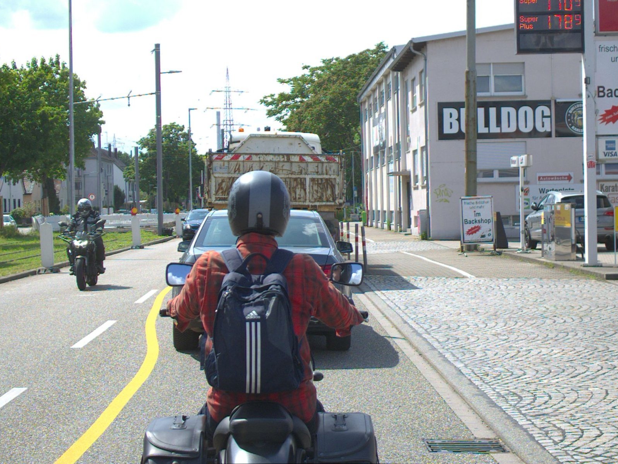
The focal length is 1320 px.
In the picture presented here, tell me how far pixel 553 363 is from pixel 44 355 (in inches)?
200

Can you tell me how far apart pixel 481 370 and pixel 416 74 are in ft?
157

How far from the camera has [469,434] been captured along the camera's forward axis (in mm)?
9031

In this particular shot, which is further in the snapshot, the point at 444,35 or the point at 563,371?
the point at 444,35

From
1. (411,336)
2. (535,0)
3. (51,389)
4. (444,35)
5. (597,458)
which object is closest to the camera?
(597,458)

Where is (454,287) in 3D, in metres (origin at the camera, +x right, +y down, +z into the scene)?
(2.52, 0.95, 22.93)

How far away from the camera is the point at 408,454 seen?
833cm

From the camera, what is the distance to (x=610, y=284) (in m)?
22.1

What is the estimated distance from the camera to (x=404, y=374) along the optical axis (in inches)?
476

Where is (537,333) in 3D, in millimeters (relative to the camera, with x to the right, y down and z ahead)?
(2571, 1132, 14943)

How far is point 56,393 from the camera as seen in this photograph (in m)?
10.9

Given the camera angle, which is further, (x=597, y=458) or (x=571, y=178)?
(x=571, y=178)

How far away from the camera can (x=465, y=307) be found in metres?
18.9

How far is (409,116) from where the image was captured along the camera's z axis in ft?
207

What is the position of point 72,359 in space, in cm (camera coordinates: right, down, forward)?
(-233, 125, 1307)

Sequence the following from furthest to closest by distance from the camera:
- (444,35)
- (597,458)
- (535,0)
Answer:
(444,35)
(535,0)
(597,458)

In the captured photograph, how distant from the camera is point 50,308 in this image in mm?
19515

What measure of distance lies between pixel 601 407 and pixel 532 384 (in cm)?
130

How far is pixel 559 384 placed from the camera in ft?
35.5

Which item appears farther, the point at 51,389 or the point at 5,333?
the point at 5,333

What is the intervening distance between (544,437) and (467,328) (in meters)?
7.28

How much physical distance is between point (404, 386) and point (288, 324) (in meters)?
6.85

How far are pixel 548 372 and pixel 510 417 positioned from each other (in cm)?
218
